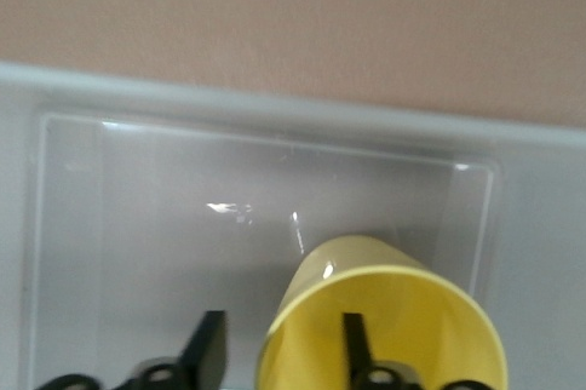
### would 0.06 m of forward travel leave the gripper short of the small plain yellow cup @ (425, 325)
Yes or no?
no

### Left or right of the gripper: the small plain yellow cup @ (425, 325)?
right

